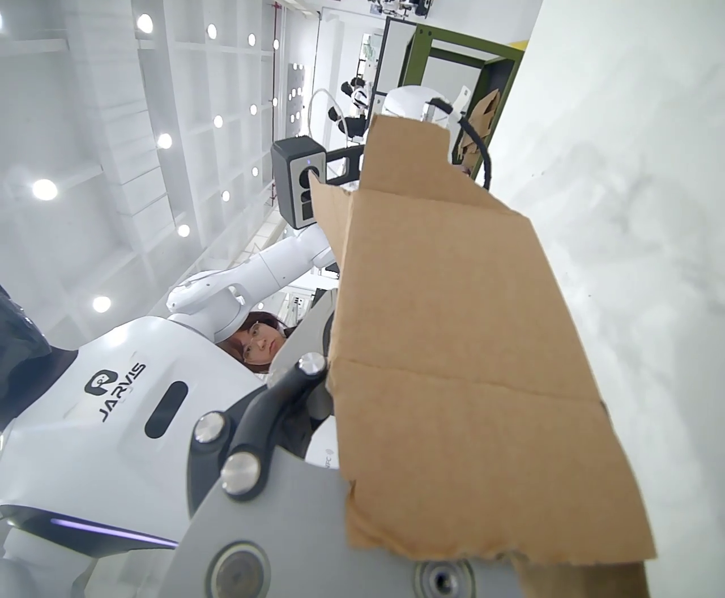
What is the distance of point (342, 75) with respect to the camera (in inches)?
227.53

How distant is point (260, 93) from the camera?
614.0 cm

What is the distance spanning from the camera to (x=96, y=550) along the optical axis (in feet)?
0.857

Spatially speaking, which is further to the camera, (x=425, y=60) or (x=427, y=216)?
(x=425, y=60)

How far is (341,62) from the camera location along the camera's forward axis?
5648 millimetres

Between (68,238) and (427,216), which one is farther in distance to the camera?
(68,238)

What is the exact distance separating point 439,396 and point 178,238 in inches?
243.43

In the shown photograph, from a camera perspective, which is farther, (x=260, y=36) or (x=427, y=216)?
(x=260, y=36)

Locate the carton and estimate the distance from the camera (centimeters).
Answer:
[453, 316], 7.6 centimeters

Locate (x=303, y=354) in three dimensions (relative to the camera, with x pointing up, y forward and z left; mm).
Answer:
(-24, 91, 18)

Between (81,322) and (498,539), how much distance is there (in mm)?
5605

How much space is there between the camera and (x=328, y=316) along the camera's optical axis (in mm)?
105

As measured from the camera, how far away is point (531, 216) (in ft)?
1.254

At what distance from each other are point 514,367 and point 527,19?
2162mm

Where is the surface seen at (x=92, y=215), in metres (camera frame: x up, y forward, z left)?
(1.028, 3.824, 3.955)

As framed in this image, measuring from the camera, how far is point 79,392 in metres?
0.282

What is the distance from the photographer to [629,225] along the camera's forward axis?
0.233 m

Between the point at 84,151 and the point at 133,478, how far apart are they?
5.301m
